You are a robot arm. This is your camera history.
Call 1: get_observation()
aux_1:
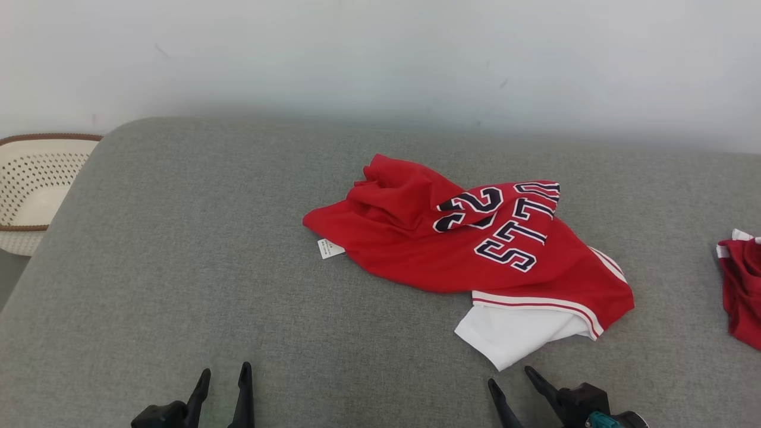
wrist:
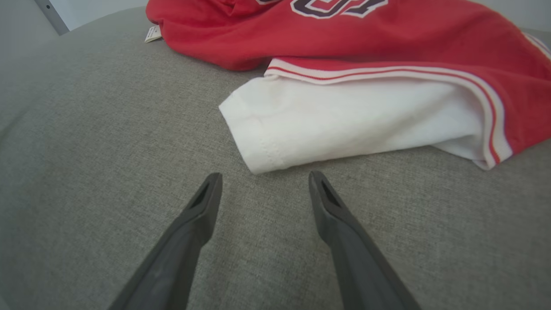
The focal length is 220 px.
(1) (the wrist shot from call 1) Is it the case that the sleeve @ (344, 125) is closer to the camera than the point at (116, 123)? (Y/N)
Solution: Y.
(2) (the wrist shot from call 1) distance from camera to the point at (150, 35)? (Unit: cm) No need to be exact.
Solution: 27 cm.
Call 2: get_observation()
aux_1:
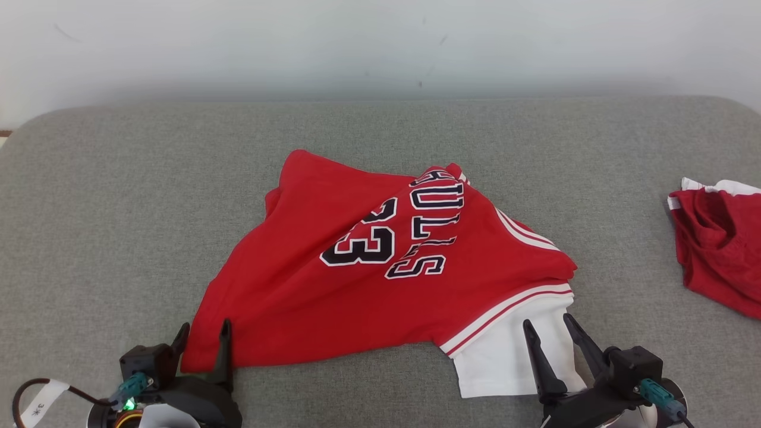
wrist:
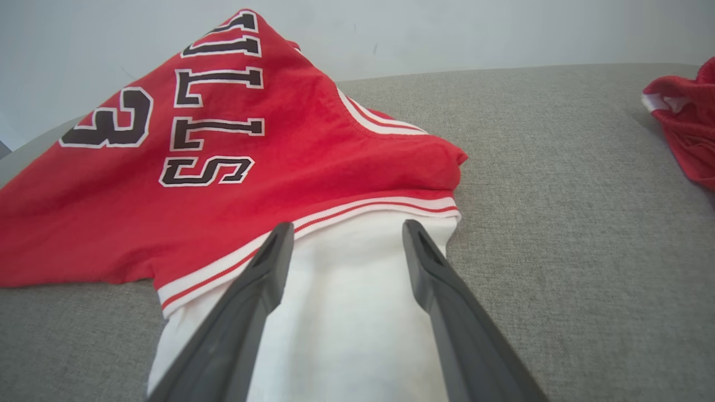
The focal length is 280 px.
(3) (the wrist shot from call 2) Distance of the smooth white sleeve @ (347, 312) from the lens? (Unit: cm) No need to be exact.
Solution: 13 cm.
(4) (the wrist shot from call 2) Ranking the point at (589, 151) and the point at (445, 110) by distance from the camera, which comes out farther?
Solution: The point at (445, 110).
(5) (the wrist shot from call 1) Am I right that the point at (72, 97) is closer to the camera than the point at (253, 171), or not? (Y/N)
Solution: N.
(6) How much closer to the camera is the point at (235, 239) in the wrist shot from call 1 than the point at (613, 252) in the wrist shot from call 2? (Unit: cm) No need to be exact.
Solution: 2 cm.
